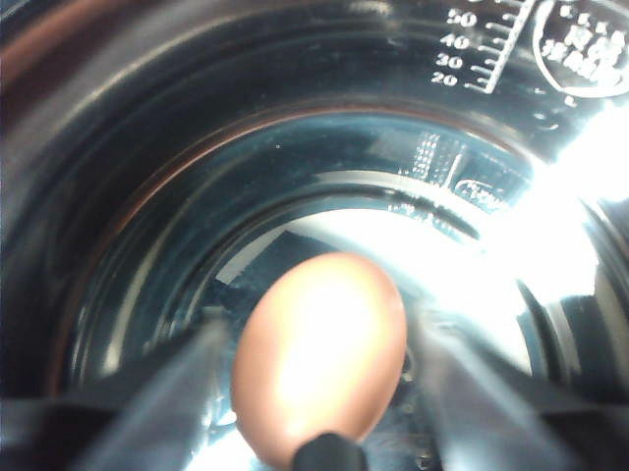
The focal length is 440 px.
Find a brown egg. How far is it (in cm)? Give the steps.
Location: (319, 358)
Endpoints: (243, 332), (393, 390)
Apparent size = √((393 − 243)² + (390 − 332)²) = 161 px
True size ≈ 4.0 cm
Distance from the camera = focal length × true size ÷ apparent size = 440 × 4.0 ÷ 161 = 10.9 cm
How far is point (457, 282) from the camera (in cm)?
17.6
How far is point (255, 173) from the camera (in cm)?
15.3
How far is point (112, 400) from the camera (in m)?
0.093
